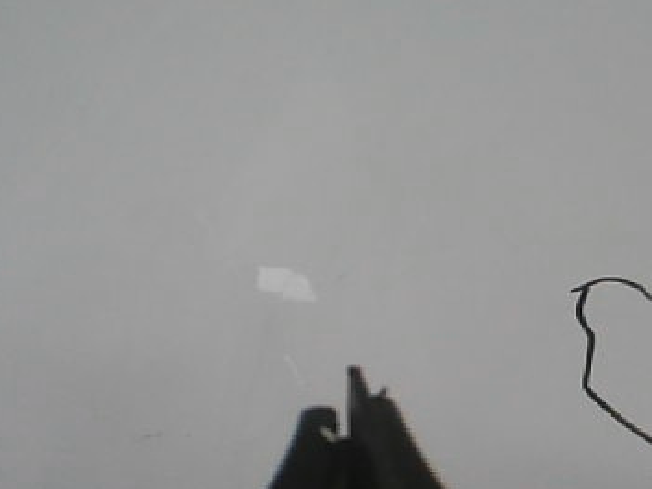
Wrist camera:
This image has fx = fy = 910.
the spot at pixel (x=434, y=78) z distance from camera (centimetres):
47.8
measured depth of the spot at pixel (x=137, y=117) (centimetres):
55.7
deeper of the spot at pixel (x=163, y=172) and the spot at pixel (x=510, y=96):
spot at pixel (x=163, y=172)
